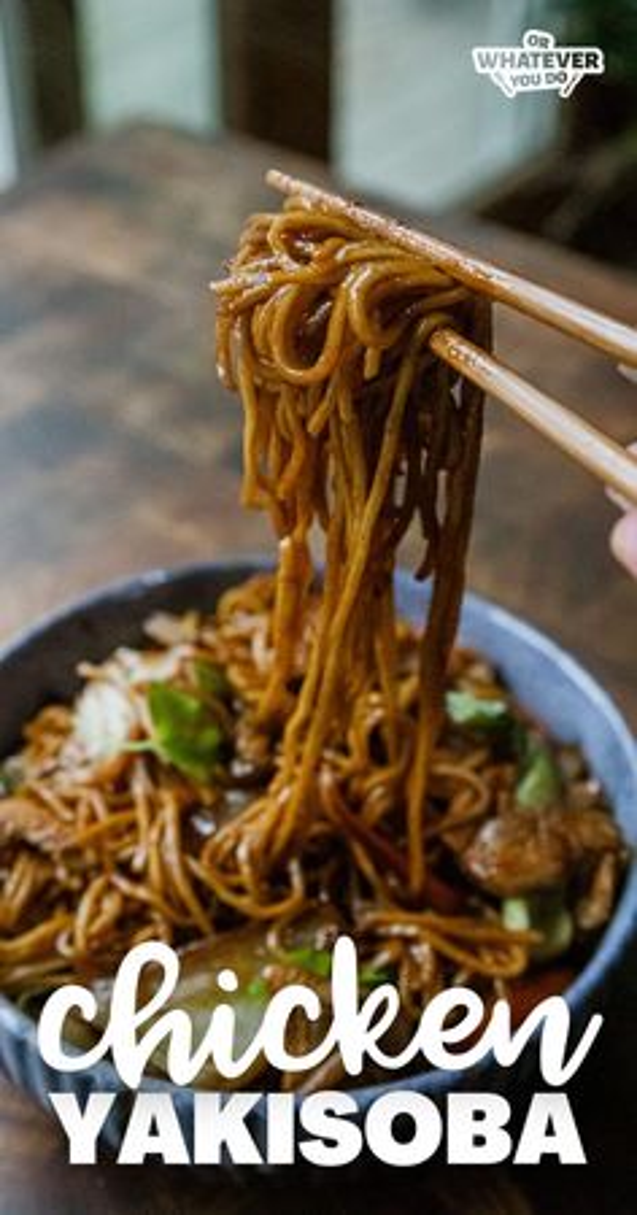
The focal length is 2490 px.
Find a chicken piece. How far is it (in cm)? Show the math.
Pixel: (535, 849)
Edge pixels: (462, 868), (616, 827)
Size in pixels = sqrt((616 - 462)^2 + (868 - 827)^2) = 159 px
Physical size: about 3.8 cm
Depth = focal length * physical size / size in pixels = 2490 * 3.8 / 159 = 59.5 cm
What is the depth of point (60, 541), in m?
0.748
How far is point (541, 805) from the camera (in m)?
0.611
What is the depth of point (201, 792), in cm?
61.3
